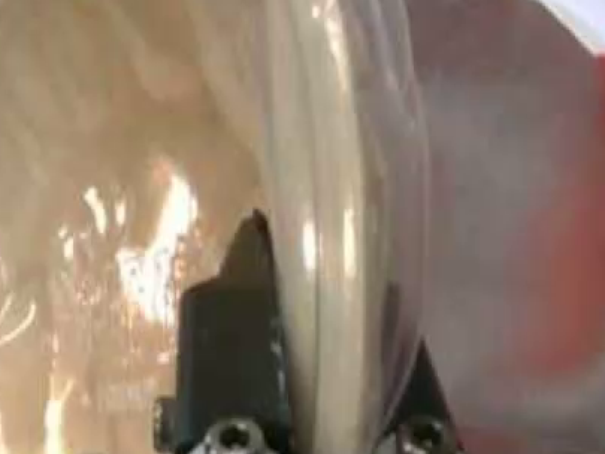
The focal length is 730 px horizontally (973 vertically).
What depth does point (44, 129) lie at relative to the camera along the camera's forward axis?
7.38 inches

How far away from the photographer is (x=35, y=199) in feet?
0.63

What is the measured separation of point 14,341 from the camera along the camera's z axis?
195mm

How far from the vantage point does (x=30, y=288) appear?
0.640 ft

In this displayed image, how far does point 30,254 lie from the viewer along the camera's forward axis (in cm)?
19.5
